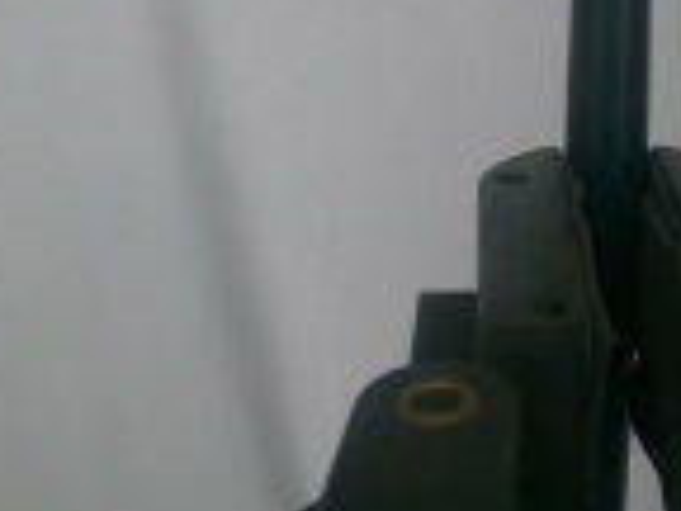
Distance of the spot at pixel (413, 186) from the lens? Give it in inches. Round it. ~8 inches
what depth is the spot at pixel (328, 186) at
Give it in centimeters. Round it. ~21 centimeters
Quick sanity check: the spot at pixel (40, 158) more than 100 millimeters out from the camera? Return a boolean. true
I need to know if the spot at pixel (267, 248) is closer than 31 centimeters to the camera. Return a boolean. true
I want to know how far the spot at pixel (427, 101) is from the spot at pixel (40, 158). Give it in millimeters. ~76 millimeters
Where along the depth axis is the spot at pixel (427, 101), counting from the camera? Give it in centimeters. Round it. ~21 centimeters
